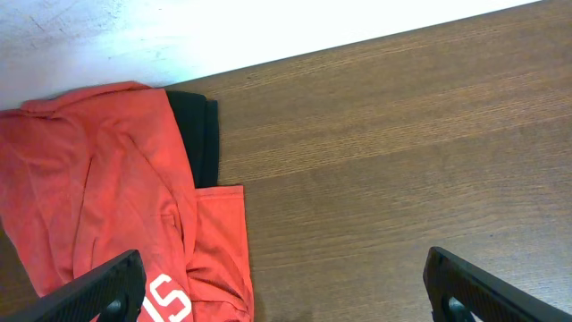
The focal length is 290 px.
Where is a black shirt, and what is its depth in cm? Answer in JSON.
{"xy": [198, 125], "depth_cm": 36.1}
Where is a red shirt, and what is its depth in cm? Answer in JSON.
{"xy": [98, 197], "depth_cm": 33.6}
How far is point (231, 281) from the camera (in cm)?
32.0
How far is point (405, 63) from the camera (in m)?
0.36
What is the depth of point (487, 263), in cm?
30.5
